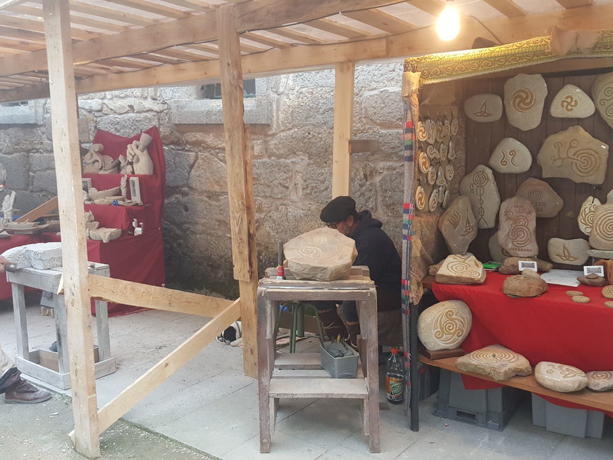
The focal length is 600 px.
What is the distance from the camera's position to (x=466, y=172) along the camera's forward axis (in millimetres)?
4314

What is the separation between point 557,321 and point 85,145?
5889 mm

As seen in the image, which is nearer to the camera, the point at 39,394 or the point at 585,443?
the point at 585,443

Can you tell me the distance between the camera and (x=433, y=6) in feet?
11.4

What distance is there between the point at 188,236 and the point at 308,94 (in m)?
2.30

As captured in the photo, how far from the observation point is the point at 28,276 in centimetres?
441

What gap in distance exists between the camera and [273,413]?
3.46 metres

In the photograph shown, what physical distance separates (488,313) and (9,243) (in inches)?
191

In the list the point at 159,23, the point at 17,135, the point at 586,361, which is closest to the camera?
the point at 586,361

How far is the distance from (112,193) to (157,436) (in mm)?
3477

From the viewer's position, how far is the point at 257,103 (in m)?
5.92

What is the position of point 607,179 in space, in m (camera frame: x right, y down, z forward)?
(1.87, -0.31, 3.81)

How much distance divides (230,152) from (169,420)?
1772 mm

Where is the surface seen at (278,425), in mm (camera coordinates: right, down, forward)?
(-171, 1202, 3684)

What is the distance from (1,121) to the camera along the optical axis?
28.2ft

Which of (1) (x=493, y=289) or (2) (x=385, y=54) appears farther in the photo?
(2) (x=385, y=54)

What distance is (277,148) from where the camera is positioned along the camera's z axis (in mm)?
5876

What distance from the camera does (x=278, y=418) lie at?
377 centimetres

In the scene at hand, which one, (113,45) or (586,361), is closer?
(586,361)

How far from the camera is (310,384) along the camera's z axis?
3417 millimetres

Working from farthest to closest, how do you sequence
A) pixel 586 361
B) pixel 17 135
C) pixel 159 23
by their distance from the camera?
pixel 17 135, pixel 159 23, pixel 586 361

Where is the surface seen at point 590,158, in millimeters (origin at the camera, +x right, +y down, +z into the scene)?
(1754, -440, 3771)

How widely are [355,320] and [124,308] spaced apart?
293 centimetres
